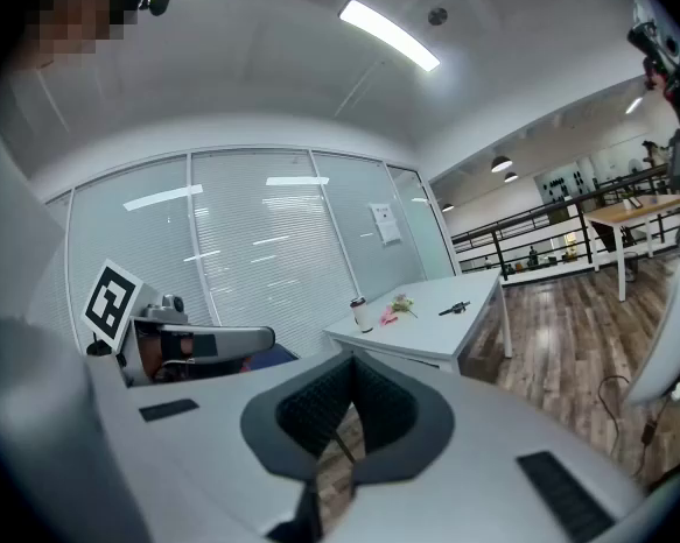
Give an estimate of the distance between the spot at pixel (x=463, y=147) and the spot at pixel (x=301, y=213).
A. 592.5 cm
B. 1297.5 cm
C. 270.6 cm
C

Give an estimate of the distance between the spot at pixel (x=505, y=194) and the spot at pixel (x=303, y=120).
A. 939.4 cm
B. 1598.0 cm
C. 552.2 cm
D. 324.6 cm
C

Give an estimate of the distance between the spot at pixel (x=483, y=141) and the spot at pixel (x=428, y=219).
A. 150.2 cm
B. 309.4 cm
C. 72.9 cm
A

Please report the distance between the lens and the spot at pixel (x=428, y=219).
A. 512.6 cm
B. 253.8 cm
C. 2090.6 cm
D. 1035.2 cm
B

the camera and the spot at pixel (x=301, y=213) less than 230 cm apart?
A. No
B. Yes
B

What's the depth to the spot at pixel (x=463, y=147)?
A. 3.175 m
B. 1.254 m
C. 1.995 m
C

